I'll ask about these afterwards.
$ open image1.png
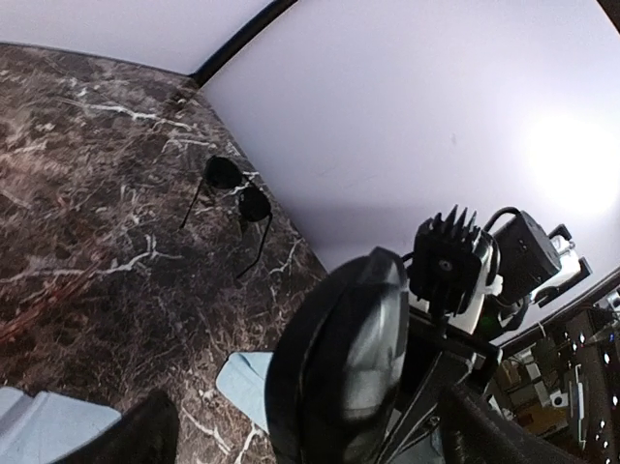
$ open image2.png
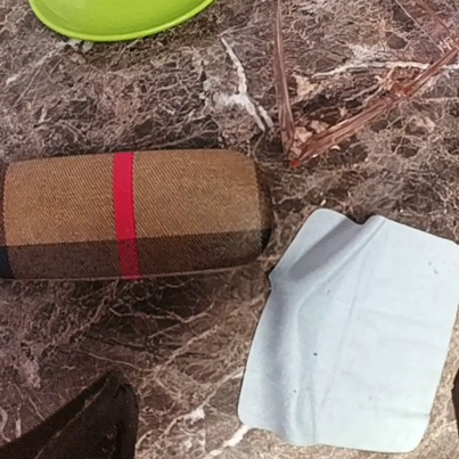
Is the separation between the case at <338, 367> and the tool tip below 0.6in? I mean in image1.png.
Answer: Nope
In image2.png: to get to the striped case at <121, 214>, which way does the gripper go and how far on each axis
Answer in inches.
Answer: 3.1in to the left, 0.3in up and 3.3in forward
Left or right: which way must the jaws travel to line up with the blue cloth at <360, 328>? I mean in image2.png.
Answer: Right
